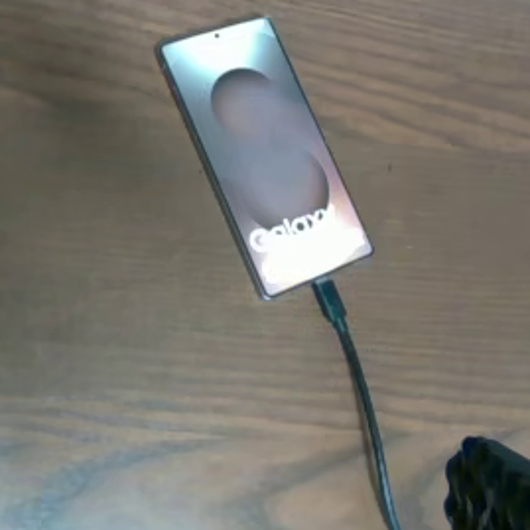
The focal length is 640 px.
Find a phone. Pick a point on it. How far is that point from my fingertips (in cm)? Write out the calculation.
Where the fingertips would meet: pixel (167, 473), depth ≈ 9.5 cm
Phone: pixel (292, 217), depth ≈ 37.4 cm
Forward = object depth − fingertip depth = 37.4 − 9.5 = 27.9 cm
Right of the fingertips ≈ 7.0 cm
Down from the fingertips ≈ -5.1 cm
Total distance = √(forward² + right² + down²) = √(27.9² + 7.0² + (-5.1)²) = 29.2 cm
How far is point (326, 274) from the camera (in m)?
0.375
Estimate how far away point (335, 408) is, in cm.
36.1
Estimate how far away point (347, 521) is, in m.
0.348
